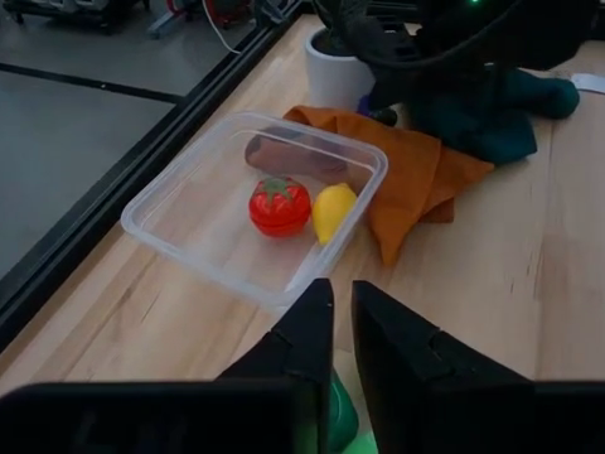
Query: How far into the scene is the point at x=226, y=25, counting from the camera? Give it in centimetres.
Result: Close to 309 centimetres.
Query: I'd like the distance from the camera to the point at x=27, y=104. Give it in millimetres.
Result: 2423 millimetres.
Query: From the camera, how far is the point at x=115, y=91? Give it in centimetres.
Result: Approximately 245 centimetres.
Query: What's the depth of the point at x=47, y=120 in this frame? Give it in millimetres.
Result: I'd say 2295 millimetres.
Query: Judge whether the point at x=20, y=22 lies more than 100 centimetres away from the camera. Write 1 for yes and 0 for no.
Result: 1
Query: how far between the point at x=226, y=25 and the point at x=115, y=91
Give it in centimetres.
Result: Just about 110 centimetres.
